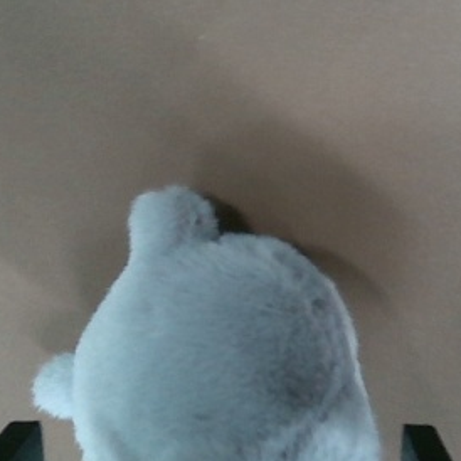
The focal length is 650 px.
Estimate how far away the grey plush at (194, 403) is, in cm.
15.5
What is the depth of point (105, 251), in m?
0.209
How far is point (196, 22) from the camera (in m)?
0.174
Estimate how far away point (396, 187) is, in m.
0.180
